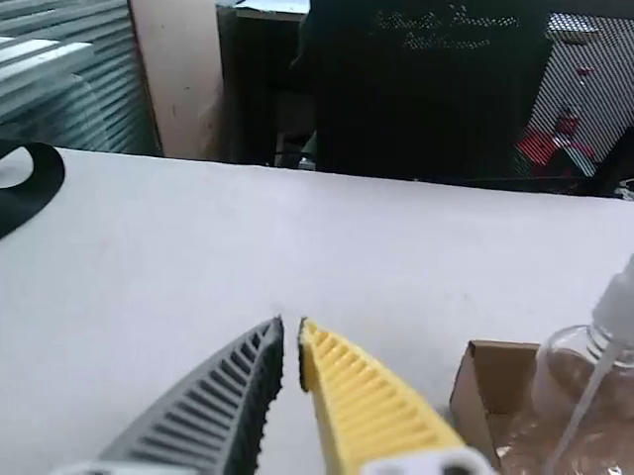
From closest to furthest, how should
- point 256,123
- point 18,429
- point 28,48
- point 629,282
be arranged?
point 629,282, point 18,429, point 28,48, point 256,123

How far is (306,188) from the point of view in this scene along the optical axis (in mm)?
458

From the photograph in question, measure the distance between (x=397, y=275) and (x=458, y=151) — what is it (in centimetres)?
33.4

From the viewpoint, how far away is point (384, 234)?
39.8 centimetres

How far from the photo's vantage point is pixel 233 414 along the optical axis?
0.090m

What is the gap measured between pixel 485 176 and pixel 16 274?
568mm

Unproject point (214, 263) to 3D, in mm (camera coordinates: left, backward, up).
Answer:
(83, -359, -21)

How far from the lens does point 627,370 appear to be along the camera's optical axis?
0.156 meters

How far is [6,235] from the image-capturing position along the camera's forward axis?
37.7 cm

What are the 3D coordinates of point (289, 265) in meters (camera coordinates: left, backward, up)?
(0.023, -0.360, -0.023)

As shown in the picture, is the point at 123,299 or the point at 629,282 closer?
the point at 629,282

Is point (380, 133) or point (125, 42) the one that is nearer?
point (380, 133)

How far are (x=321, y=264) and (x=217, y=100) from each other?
3.492 ft

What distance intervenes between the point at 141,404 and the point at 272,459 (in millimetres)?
84

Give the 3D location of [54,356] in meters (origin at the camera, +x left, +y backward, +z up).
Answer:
(0.165, -0.282, -0.075)

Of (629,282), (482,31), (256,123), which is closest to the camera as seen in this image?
(629,282)

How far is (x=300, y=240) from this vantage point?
1.267ft

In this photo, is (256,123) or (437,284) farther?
(256,123)

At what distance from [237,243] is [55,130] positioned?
2.097 feet

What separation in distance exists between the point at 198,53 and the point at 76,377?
3.395ft

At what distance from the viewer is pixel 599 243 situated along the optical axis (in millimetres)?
389

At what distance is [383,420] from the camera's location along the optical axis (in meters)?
0.093

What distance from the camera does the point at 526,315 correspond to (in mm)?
320
